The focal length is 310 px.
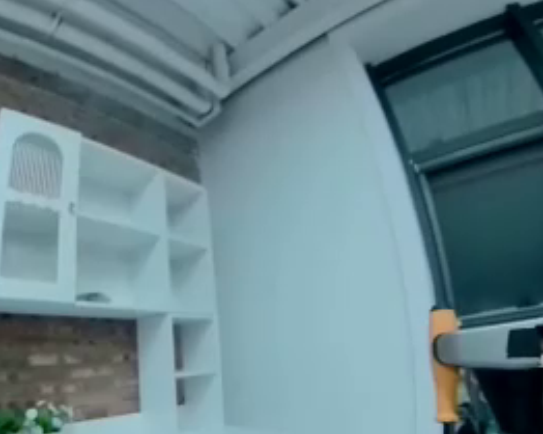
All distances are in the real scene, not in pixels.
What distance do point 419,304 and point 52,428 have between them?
1.425 meters

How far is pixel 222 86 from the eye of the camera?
1845mm

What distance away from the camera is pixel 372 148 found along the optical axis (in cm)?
156.0

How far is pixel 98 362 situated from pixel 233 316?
780 millimetres

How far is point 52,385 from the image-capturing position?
0.855m

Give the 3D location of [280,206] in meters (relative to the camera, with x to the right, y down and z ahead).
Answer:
(0.049, -0.054, 1.714)

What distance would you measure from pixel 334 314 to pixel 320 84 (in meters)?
1.216

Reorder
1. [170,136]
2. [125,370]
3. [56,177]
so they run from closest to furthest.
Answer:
[56,177]
[125,370]
[170,136]

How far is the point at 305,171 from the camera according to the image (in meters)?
1.702

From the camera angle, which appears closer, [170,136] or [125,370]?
[125,370]

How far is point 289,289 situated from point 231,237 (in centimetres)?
48.3

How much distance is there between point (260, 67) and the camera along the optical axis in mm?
1978

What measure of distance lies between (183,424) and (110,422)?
0.359 metres

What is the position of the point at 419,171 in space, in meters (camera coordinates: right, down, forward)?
(0.732, -0.242, 1.638)

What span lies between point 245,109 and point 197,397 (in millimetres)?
1710

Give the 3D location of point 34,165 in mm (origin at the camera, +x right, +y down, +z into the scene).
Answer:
(-743, -217, 854)

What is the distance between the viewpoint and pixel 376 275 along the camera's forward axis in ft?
4.506

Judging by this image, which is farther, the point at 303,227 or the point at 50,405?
the point at 303,227

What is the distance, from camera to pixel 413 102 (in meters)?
1.885

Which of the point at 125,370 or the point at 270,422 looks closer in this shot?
the point at 125,370

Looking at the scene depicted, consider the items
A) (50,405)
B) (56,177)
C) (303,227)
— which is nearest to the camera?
(50,405)

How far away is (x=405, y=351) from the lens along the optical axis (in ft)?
3.980

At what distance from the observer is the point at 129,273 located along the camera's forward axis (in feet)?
4.214
